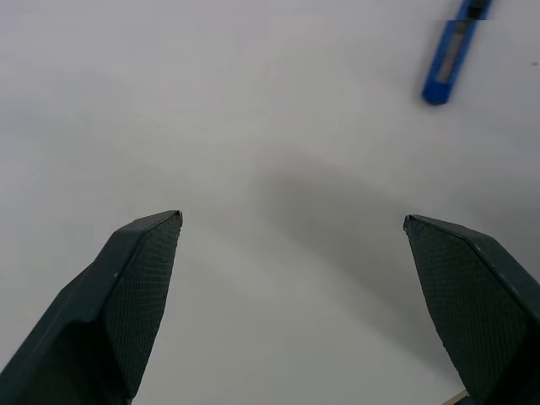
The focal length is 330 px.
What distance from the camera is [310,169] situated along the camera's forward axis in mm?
152

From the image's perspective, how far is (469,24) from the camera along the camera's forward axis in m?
0.166

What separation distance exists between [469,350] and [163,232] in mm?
76

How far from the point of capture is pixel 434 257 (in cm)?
8.4

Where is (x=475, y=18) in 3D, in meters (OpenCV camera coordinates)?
(0.105, -0.094, 0.167)

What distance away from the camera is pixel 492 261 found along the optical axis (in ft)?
0.217

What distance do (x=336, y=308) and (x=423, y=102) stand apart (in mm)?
102

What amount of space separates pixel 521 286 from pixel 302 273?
0.081 metres

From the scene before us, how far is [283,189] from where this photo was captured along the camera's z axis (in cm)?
15.0

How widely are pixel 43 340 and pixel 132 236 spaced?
25 millimetres

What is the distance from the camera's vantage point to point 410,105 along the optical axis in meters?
0.154

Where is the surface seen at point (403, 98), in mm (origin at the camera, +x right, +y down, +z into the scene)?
(63, -49, 156)

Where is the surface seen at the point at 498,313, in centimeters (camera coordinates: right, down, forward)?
(4.3, 2.1, 6.2)

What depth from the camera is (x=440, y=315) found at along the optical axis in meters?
0.081

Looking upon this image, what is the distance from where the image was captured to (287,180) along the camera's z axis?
0.152 meters

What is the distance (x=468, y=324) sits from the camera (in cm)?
7.0

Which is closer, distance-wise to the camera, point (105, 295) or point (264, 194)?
point (105, 295)

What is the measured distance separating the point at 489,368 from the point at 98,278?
7.7cm

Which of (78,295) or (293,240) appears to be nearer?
(78,295)

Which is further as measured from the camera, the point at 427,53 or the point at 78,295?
the point at 427,53

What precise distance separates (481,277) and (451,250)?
1.0 centimetres
